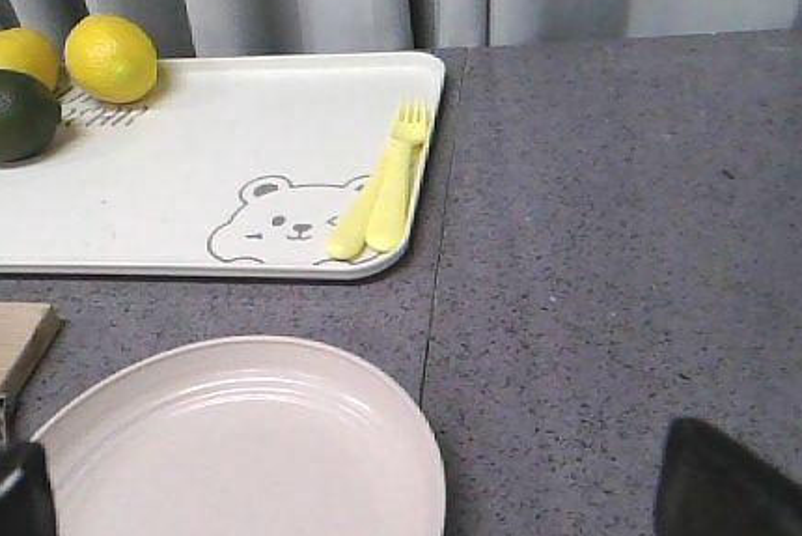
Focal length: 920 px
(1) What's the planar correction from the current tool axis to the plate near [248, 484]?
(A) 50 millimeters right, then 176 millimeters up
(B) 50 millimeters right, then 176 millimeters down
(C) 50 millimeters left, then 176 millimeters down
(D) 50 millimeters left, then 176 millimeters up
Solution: C
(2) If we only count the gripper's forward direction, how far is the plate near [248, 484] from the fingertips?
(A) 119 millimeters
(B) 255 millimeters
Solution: B
